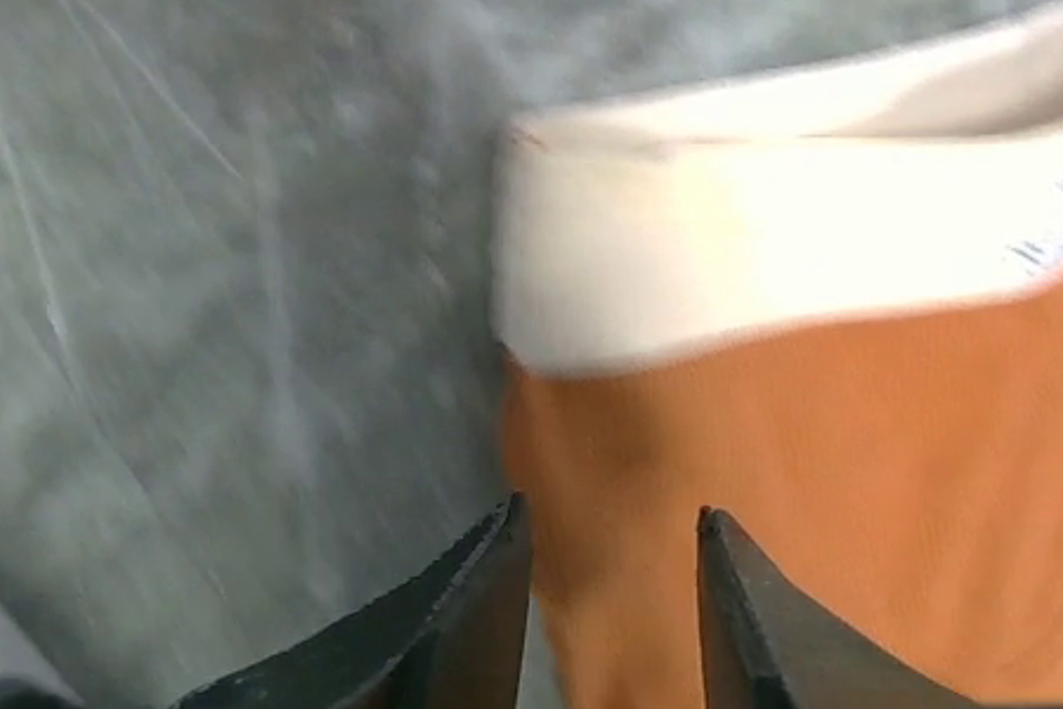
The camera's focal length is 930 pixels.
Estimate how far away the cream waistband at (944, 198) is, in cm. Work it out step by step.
True size ~ 5.6 cm
Edges: (906, 47), (971, 301)
Size in pixels = sqrt((971 - 906)**2 + (301 - 47)**2) = 262 px
Depth = focal length * true size / size in pixels = 930 * 5.6 / 262 = 19.9 cm
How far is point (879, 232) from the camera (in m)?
0.183
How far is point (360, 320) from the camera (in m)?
0.146
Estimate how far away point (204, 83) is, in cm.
12.8
